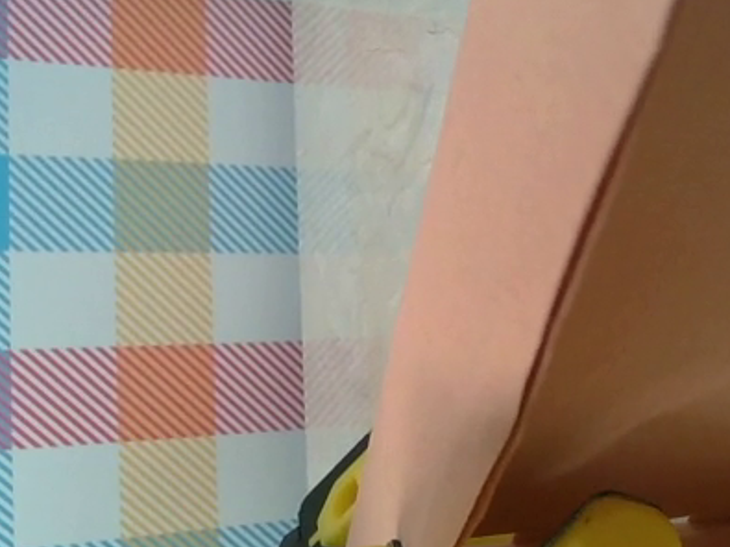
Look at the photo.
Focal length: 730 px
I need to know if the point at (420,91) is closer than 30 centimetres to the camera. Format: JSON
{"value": false}
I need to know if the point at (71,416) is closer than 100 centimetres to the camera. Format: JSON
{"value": true}
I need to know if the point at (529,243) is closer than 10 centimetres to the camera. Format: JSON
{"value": true}
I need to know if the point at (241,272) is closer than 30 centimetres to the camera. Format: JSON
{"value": false}
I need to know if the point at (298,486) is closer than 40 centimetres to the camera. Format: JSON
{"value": false}
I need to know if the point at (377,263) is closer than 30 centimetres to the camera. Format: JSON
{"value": false}
